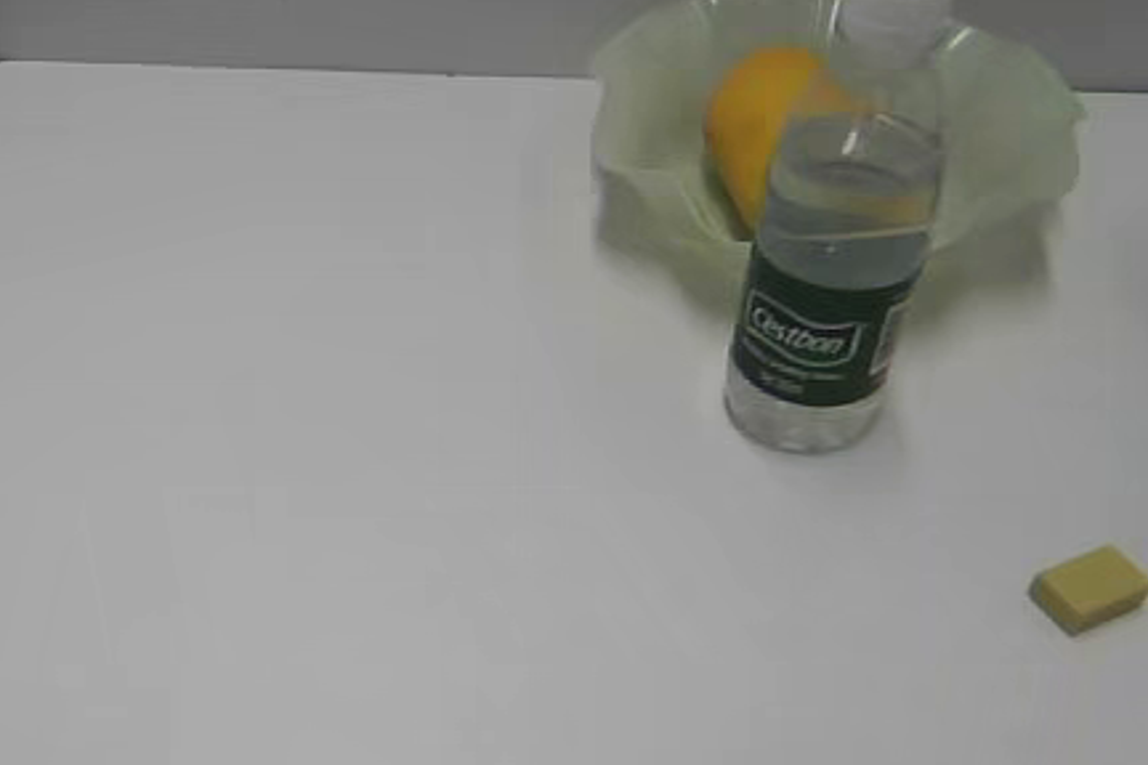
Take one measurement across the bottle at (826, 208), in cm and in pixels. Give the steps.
Real size: about 5.2 cm
Opposite edges: (769, 195), (928, 231)
Size in the image = sqrt((928 - 769)^2 + (231 - 195)^2) = 163 px
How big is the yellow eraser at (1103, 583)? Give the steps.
Real size: about 3.4 cm
Opposite edges: (1045, 609), (1137, 569)
Size in the image = sqrt((1137 - 1045)^2 + (609 - 569)^2) = 100 px
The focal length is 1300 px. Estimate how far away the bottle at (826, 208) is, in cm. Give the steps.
Depth = focal length * real size / size in the image = 1300 * 5.2 / 163 = 41.5 cm
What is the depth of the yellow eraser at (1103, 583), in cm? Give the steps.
Depth = focal length * real size / size in the image = 1300 * 3.4 / 100 = 44.2 cm
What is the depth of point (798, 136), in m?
0.429
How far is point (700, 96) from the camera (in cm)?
61.6
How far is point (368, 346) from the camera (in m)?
0.543
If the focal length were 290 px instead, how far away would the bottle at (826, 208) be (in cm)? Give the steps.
Depth = focal length * real size / size in the image = 290 * 5.2 / 163 = 9.3 cm
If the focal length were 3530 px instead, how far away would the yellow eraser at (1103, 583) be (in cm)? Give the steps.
Depth = focal length * real size / size in the image = 3530 * 3.4 / 100 = 120.0 cm
